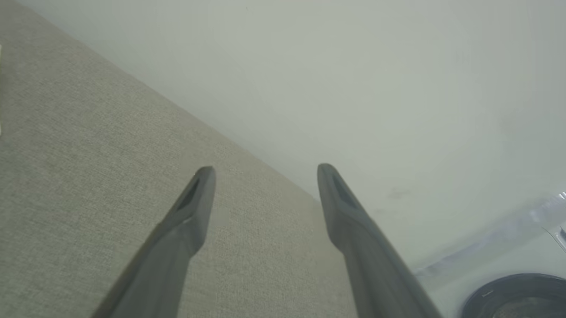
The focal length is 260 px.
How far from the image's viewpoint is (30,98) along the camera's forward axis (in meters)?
0.22

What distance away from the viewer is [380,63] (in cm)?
59.7

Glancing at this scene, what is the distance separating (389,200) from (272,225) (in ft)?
2.10

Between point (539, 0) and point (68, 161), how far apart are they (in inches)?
36.51

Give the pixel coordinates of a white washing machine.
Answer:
(501, 273)

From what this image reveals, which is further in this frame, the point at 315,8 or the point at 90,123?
the point at 315,8

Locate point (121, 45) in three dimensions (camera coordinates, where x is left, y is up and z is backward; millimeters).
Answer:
(325, 228, -498)

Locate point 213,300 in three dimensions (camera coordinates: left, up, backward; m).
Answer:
(0.060, -0.122, -0.221)

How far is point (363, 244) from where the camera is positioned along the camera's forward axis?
0.233 feet

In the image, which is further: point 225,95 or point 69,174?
point 225,95

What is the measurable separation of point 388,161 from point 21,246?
0.79m

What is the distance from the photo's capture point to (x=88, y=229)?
18.5 cm

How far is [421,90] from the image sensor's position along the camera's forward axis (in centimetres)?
65.6

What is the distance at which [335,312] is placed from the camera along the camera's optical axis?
0.33 m

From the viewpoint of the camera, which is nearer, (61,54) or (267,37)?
(61,54)

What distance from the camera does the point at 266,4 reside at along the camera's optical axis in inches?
19.52

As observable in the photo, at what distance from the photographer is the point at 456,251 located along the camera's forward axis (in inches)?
43.63

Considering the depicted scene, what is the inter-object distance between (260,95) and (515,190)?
1.00 meters
